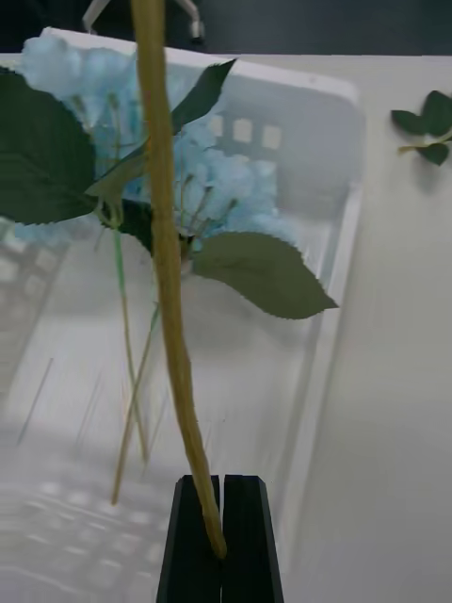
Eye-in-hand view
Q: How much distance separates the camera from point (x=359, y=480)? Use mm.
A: I'd estimate 295mm.
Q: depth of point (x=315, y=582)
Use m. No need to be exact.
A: Point (x=315, y=582) sits about 0.28m away.
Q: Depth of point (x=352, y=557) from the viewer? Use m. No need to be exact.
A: The camera is 0.28m from point (x=352, y=557).
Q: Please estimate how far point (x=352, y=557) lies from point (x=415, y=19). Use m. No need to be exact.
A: It's about 1.46m.
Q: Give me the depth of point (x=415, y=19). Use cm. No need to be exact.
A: That's 114cm.
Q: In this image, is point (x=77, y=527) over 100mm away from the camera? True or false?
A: true
